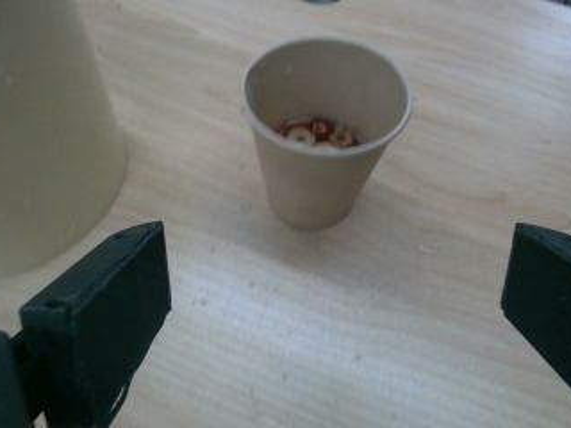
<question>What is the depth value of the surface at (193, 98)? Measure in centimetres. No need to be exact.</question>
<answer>It's roughly 27 cm from the lens.</answer>
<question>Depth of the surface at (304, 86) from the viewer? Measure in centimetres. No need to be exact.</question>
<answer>Somewhere near 20 cm.</answer>
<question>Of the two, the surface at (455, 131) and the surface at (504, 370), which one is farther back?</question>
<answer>My answer is the surface at (455, 131).</answer>
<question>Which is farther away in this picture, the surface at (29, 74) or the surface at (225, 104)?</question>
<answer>I think the surface at (225, 104).</answer>
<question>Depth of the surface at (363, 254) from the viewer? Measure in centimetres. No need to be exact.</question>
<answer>22 cm or so.</answer>
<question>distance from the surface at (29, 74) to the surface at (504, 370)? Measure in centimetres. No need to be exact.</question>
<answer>The distance is about 25 cm.</answer>
